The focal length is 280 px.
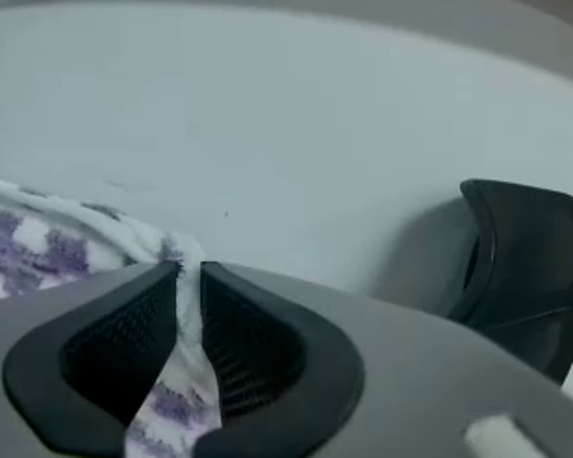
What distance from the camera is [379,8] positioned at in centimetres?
29.8

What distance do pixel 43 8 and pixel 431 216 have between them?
70.2 cm

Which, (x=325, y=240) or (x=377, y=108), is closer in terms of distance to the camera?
(x=377, y=108)

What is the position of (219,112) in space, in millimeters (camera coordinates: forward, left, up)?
(334, 82, 149)

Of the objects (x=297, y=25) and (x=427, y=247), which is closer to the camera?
(x=297, y=25)

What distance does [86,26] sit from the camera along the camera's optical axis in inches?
10.66

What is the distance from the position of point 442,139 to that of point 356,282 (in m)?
0.218

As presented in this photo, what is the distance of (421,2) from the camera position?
11.73 inches

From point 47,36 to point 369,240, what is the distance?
1.977 feet

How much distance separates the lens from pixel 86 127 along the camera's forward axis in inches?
12.94

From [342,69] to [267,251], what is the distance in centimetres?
25.7

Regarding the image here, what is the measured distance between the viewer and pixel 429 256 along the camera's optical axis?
0.413 metres

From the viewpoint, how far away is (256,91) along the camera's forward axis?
327 millimetres

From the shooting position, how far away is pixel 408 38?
1.030ft

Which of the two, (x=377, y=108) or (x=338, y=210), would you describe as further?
(x=338, y=210)

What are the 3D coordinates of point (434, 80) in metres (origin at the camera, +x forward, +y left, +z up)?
(0.335, -0.206, 0.173)

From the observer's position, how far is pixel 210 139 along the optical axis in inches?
13.63

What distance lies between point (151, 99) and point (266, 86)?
16.3cm

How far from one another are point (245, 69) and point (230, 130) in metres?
0.084

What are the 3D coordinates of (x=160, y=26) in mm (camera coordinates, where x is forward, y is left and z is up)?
(285, 161, 272)

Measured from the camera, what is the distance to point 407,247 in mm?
407
